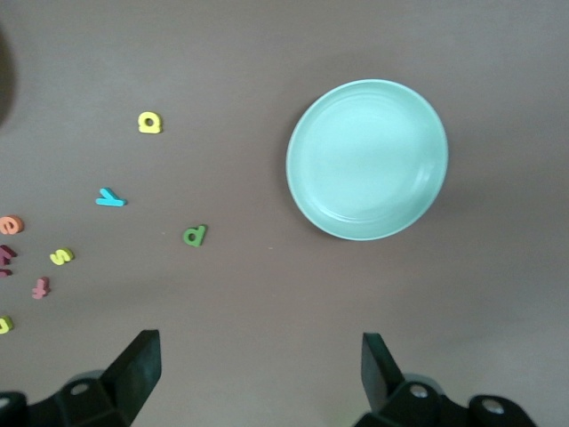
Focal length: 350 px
Give me the direct distance from point (412, 409) to point (499, 46).
[1] 118.5 cm [2] 46.2 cm [3] 74.0 cm
Answer: 2
Give me the direct distance from point (308, 191) to point (531, 165).
[1] 30.0 cm [2] 14.7 cm [3] 61.0 cm [4] 124.2 cm
Answer: 1
Give me the direct distance from point (549, 269) to point (509, 381).
[1] 20.4 cm [2] 13.7 cm
Answer: 1
Which is nearer to the camera, would you say: point (198, 107) or point (549, 269)?
[1] point (549, 269) [2] point (198, 107)
Answer: 2
Tell me the distance between the camera and point (531, 165).
[1] 187.3 cm [2] 22.3 cm [3] 45.3 cm [4] 92.1 cm
Answer: 3
